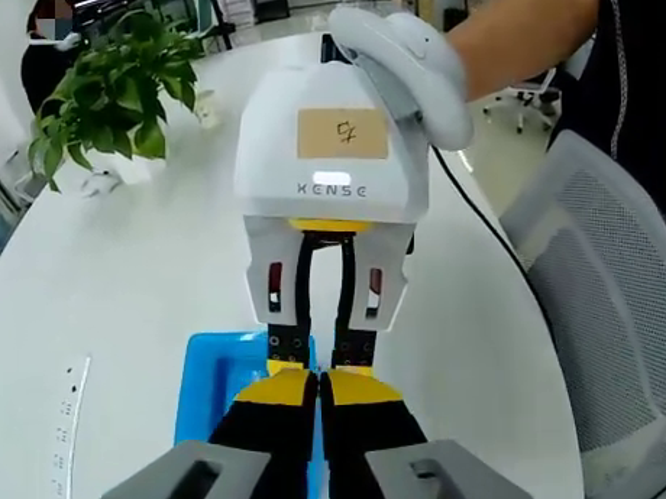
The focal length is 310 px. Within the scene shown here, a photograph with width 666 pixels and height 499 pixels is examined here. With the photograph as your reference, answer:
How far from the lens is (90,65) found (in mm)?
358

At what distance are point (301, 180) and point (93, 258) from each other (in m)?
0.54

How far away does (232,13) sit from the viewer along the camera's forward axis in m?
4.30

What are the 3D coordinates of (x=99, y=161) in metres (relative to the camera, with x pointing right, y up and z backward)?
(-0.492, 0.181, -0.487)

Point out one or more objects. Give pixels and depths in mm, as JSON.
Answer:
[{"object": "leafy green potted plant", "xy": [123, 101], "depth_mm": 342}, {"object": "white table", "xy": [138, 291], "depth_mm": 369}, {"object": "blue rectangular plastic container", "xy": [210, 391], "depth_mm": 269}]

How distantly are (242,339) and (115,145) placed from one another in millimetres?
386

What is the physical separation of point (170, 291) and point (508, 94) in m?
2.82

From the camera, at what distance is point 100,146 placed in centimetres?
37.0

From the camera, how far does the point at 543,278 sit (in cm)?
33.6

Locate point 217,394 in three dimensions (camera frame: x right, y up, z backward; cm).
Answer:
(-11.5, -14.9, -27.1)

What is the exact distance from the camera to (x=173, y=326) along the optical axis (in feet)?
1.08

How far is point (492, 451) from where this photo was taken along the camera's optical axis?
8.20 inches

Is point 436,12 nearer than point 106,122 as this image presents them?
No

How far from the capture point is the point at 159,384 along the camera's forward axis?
28.2 cm

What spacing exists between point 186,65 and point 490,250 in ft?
1.82

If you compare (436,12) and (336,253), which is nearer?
(336,253)

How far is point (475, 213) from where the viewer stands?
392mm

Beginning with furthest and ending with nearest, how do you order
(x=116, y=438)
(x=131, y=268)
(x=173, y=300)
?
(x=131, y=268)
(x=173, y=300)
(x=116, y=438)
